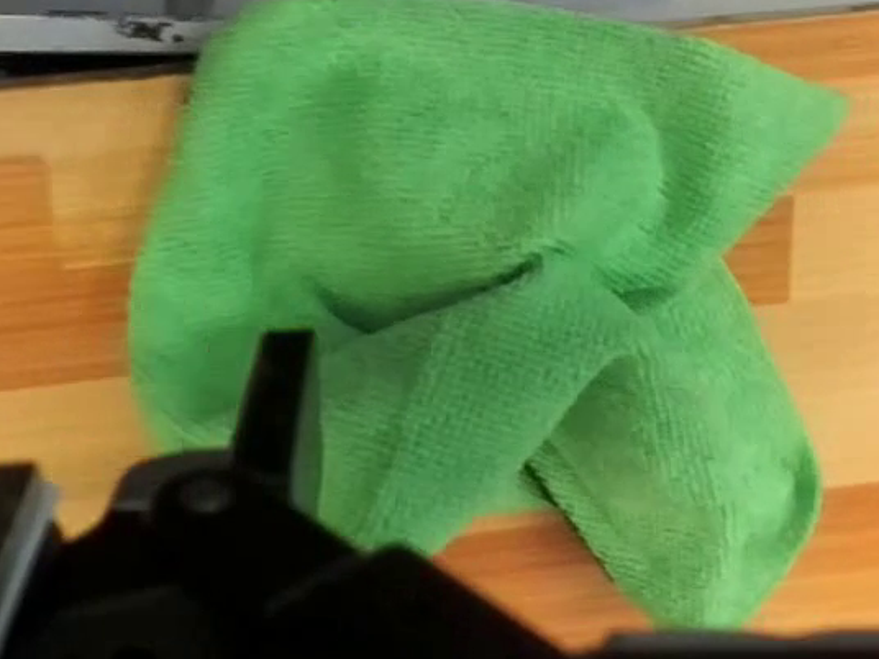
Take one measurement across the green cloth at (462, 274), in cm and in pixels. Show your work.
Physical size ≈ 15.7 cm
Endpoints: (160, 196), (768, 354)
Apparent size = √((768 − 160)² + (354 − 196)²) = 628 px
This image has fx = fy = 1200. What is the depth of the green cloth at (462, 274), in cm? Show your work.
Distance from the camera = focal length × physical size / apparent size = 1200 × 15.7 / 628 = 30.0 cm
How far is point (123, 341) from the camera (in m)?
0.316
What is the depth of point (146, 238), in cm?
29.1
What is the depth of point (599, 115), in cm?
27.4
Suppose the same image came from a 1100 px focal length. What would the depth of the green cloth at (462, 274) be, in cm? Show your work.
Distance from the camera = focal length × physical size / apparent size = 1100 × 15.7 / 628 = 27.5 cm
